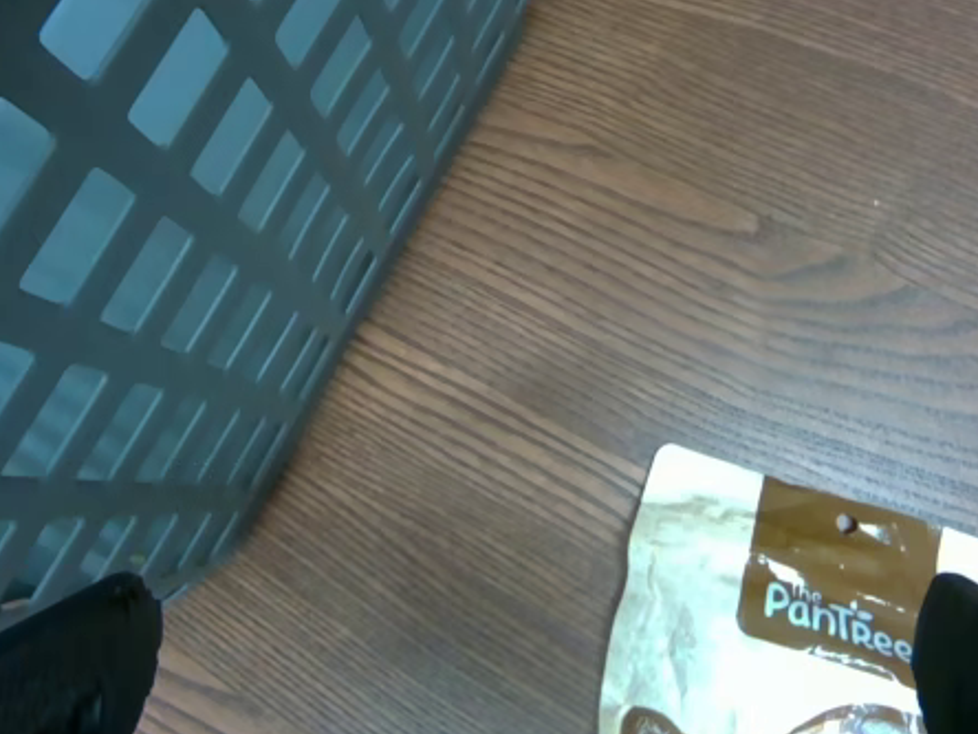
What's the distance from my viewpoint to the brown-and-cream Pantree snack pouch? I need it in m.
0.26
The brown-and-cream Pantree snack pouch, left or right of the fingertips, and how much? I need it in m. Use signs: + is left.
-0.10
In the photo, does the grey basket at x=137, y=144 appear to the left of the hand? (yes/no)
yes
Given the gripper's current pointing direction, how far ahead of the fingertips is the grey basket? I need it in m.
0.07
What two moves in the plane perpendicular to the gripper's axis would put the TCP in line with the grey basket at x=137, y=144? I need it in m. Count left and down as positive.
0.08, -0.05
